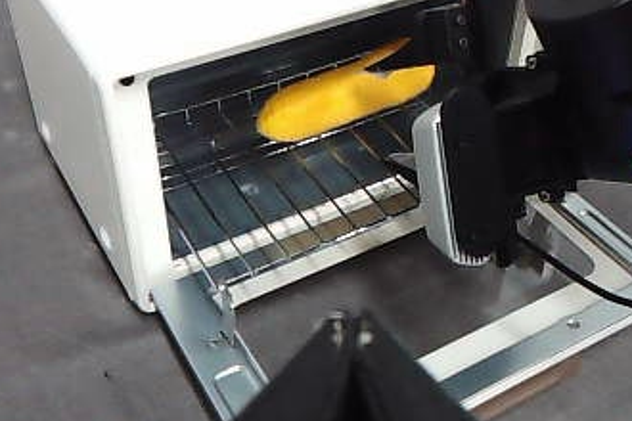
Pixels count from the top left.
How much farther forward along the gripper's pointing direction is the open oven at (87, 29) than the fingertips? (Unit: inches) That'd be 12.8 in.
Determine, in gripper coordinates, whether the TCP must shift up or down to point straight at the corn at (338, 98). Move the gripper down.
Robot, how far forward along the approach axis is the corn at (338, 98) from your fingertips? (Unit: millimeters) Something like 392 mm.
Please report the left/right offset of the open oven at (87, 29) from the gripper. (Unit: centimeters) 13.3 cm left, more or less.
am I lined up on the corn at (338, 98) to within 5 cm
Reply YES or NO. NO.
